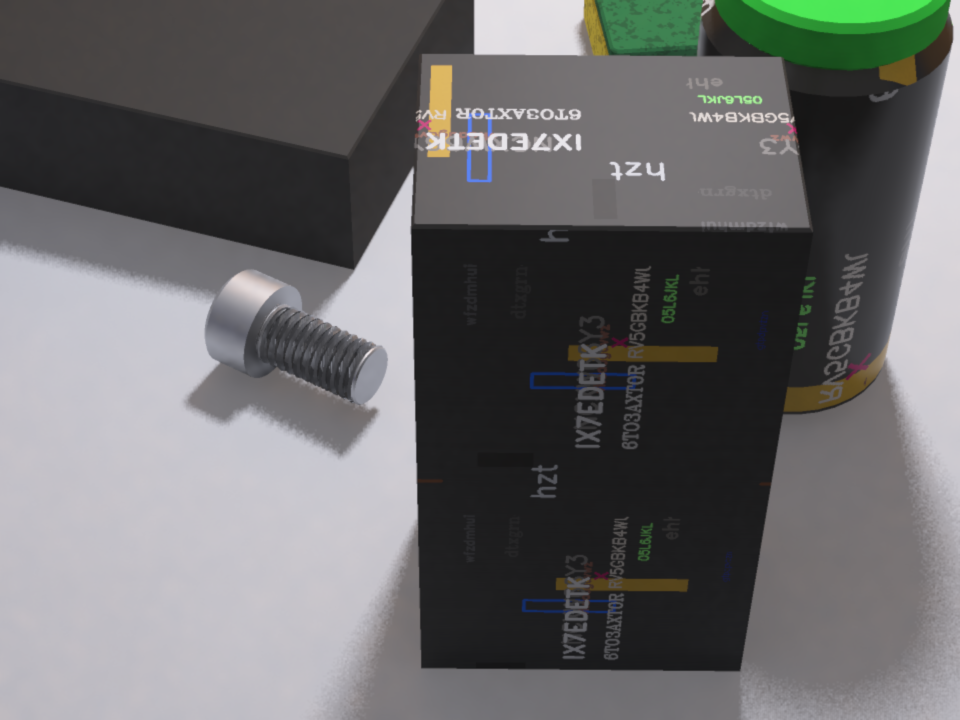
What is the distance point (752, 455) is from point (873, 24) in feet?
0.390

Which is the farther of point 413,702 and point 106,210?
point 106,210

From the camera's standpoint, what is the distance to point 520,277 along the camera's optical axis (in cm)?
44.4

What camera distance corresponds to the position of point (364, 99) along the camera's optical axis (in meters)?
0.650

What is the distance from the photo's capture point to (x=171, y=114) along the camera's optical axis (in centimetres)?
64.4

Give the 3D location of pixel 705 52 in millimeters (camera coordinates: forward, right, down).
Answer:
(546, 62, -85)

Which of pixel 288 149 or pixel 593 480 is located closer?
pixel 593 480

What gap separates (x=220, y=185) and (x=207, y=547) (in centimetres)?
13.6

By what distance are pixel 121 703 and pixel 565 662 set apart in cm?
12.1

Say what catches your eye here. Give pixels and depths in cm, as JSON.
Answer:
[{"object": "box", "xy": [599, 353], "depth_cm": 46.1}]

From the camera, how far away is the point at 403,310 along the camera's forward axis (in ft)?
2.133

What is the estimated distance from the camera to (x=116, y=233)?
676 mm

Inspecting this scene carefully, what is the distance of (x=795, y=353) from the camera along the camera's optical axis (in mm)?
591

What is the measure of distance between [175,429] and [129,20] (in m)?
0.156

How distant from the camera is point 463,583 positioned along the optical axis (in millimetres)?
521

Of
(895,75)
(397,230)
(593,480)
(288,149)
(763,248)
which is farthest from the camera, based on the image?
(397,230)

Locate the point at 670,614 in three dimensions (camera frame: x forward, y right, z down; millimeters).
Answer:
(530, 51, 68)

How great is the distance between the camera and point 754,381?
46.7 cm
